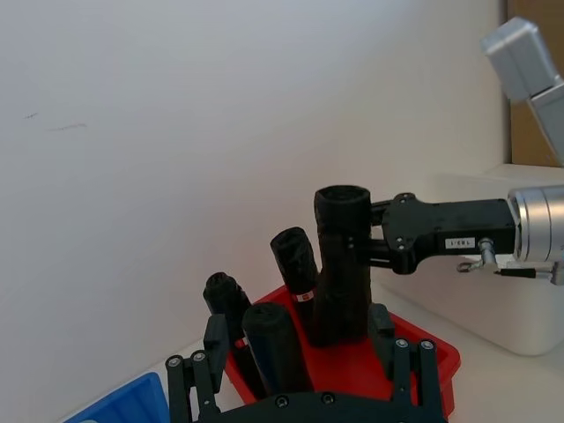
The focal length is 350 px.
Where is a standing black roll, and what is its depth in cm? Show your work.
Position in the image: (270, 343)
Edge pixels: (253, 356), (299, 342)
Size in pixels = sqrt((299 - 253)^2 + (356 - 342)^2) = 48 px
Physical size: about 3.9 cm
Depth = focal length * physical size / size in pixels = 350 * 3.9 / 48 = 28.4 cm
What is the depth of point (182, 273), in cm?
50.8
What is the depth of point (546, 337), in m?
0.337
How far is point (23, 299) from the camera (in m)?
0.416
